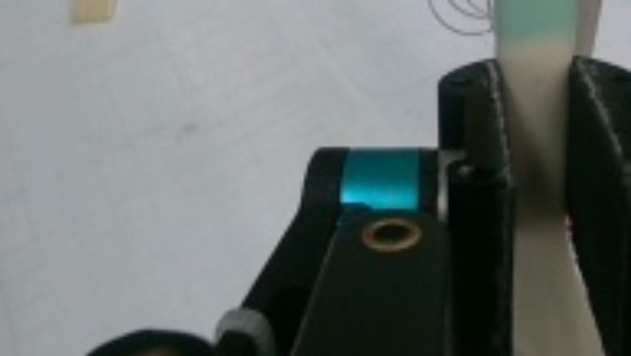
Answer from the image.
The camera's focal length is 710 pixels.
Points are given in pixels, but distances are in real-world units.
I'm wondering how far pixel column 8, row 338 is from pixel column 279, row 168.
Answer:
Straight line: 180 mm.
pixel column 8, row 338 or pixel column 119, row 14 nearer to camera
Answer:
Pixel column 8, row 338 is nearer.
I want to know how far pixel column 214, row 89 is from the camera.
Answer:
Estimated at 527 mm.
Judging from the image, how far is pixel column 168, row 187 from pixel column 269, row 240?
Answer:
Straight line: 81 mm.
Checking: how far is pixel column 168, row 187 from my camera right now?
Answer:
Roughly 494 mm from the viewpoint.
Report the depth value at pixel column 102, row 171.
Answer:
Close to 511 mm.
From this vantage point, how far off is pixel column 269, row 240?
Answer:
Roughly 460 mm.
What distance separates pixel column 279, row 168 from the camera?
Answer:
The camera is 483 mm from pixel column 279, row 168.
